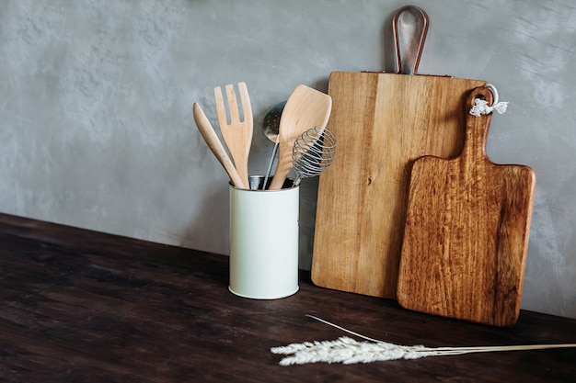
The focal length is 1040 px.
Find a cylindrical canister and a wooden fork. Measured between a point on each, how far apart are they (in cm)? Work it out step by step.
Cylindrical canister: at (264, 241), depth ≈ 148.5 cm
Wooden fork: at (236, 127), depth ≈ 152.6 cm
Gap across the image ≈ 17.1 cm
Depth gap = 152.6 - 148.5 = 4.1 cm
Total distance = √(gap across the image² + depth gap²) = √(17.1² + 4.1²) = 17.6 cm
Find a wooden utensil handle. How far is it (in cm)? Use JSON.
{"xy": [216, 145], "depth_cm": 147.3}
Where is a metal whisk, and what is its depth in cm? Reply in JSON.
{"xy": [313, 152], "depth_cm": 152.4}
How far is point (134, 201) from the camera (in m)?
1.77
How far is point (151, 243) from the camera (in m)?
1.75
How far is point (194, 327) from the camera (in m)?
1.41
